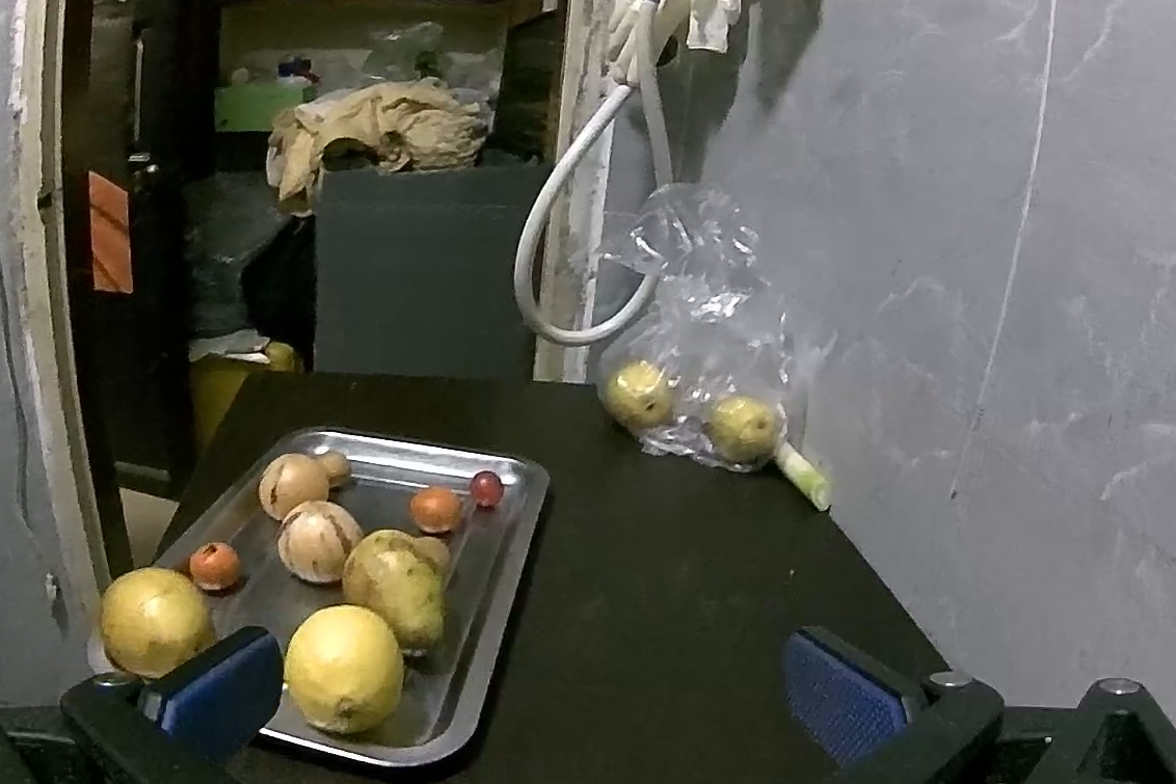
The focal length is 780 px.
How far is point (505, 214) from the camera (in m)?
1.331
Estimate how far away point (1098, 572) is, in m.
0.307
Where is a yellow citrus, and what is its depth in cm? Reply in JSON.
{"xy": [343, 667], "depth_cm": 31.5}
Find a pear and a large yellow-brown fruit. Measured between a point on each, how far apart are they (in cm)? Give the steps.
Pear: pixel (397, 584), depth ~ 38.0 cm
Large yellow-brown fruit: pixel (154, 621), depth ~ 32.6 cm
Gap in the image plane ~ 11.0 cm
Depth gap = 38.0 - 32.6 = 5.4 cm
Total distance = sqrt(gap in the image plane**2 + depth gap**2) = sqrt(11.0**2 + 5.4**2) = 12.3 cm
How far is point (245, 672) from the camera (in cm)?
11.8
